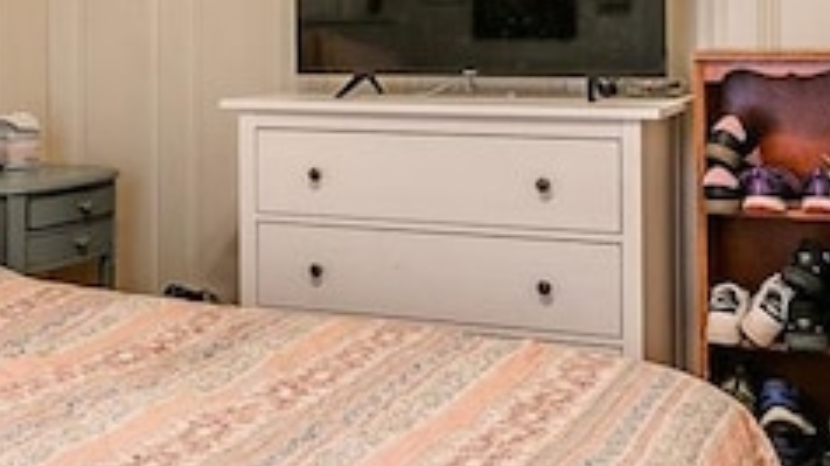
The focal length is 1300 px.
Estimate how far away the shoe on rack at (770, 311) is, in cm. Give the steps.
Opposite edges: (778, 273), (755, 347)
Physical size ≈ 18.7 cm
Apparent size = √((778 − 755)² + (347 − 273)²) = 77 px
Depth = focal length × physical size / apparent size = 1300 × 18.7 / 77 = 315.7 cm
